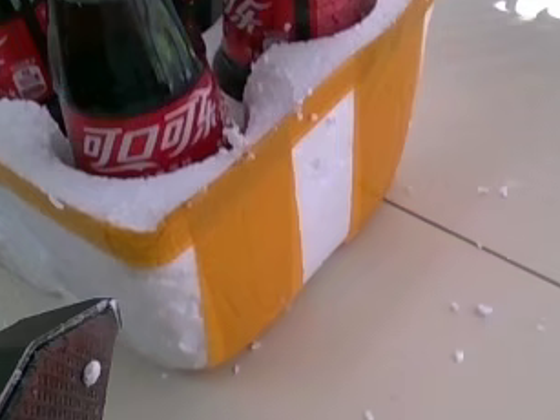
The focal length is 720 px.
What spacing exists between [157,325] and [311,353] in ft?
0.23

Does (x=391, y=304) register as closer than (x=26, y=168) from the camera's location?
No

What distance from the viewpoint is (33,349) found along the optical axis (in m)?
0.08

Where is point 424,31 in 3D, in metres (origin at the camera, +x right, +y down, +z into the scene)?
(0.054, -0.066, 0.279)

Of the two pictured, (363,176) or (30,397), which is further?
(363,176)

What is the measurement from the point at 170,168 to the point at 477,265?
15.2 centimetres

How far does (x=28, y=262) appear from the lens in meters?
0.28

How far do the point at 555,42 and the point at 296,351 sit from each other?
25.5 cm

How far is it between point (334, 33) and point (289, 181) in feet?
0.19

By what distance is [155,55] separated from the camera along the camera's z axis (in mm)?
202

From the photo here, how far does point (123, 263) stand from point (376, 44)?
113 millimetres

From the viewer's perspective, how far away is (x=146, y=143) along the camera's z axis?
0.21m

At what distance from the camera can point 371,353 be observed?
0.28m

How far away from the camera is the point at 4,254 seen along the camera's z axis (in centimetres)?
29.5

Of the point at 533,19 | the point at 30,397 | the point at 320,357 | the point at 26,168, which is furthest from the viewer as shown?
the point at 533,19

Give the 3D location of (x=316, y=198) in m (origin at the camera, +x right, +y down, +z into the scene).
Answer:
(0.013, -0.004, 0.263)

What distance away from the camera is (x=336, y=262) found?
1.016 ft

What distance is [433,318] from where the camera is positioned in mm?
289

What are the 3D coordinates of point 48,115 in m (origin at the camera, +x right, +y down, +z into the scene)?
(-0.076, -0.031, 0.239)

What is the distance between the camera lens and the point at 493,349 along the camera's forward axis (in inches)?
10.94

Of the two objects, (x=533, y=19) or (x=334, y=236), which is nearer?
(x=334, y=236)

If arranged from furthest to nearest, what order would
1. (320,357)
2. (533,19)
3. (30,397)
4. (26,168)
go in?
(533,19)
(320,357)
(26,168)
(30,397)

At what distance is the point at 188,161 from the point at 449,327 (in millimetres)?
131
